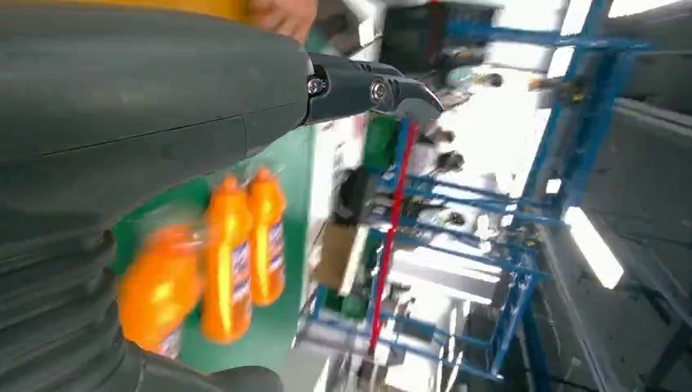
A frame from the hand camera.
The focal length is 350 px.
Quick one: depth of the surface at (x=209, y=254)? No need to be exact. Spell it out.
five hundred forty-eight millimetres
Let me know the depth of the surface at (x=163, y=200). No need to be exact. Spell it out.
four hundred seventy-three millimetres
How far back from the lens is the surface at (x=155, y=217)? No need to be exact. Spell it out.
four hundred fifty-seven millimetres
